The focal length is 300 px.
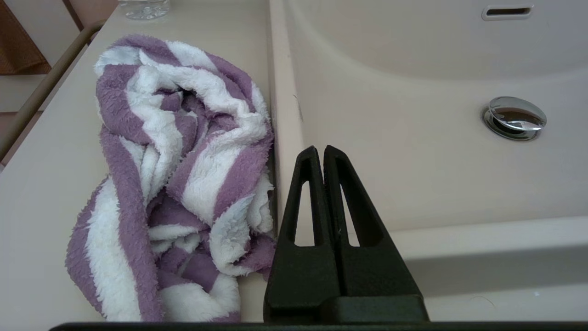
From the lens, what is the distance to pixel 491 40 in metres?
0.398

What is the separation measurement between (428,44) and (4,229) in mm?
476

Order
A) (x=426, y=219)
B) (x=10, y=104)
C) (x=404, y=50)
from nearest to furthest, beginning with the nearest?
(x=426, y=219)
(x=404, y=50)
(x=10, y=104)

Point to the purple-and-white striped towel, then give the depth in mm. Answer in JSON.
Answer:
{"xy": [175, 175], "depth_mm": 179}

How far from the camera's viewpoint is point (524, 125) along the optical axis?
1.198 feet

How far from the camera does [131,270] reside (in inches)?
5.62

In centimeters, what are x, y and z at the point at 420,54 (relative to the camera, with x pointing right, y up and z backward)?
(17.3, 15.9, -40.9)

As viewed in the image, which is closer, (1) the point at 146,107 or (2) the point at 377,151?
(1) the point at 146,107

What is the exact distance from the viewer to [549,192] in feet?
1.021

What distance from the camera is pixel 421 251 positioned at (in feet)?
0.465

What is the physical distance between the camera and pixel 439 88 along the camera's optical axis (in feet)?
1.388

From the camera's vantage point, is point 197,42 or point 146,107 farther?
point 197,42

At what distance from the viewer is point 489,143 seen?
1.168 feet

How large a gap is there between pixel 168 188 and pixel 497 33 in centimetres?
45.1

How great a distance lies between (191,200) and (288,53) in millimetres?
138

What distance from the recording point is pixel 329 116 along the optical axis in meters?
0.359

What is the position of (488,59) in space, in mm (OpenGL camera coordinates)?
(270, 154, -411)

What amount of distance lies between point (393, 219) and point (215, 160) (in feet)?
0.630
